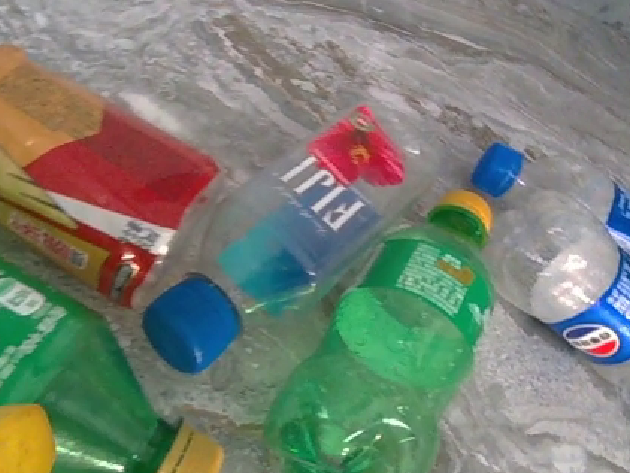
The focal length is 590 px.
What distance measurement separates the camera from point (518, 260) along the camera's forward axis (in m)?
0.290

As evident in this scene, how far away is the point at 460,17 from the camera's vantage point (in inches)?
18.14

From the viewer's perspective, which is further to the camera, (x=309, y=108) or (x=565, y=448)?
(x=309, y=108)

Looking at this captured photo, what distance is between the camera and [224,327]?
20.7 cm

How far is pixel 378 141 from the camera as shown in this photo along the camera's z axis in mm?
268

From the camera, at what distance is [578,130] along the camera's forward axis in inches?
17.91

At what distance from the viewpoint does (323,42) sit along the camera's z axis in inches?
14.58

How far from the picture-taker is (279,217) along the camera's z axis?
0.223 m

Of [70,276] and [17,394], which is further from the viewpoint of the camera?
[70,276]

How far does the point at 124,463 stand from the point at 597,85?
496 millimetres

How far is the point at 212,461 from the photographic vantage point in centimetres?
18.2

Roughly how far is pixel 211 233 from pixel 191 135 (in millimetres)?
91

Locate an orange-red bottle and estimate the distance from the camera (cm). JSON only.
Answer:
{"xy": [58, 178], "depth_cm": 19.4}

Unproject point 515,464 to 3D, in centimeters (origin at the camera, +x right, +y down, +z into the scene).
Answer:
(9.6, 10.9, 28.0)

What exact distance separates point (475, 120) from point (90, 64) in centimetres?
25.0

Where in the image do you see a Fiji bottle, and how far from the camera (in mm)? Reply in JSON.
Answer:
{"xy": [282, 237], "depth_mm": 220}

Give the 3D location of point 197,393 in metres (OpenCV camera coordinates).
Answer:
(-0.046, 0.061, 0.234)

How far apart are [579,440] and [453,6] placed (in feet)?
1.100
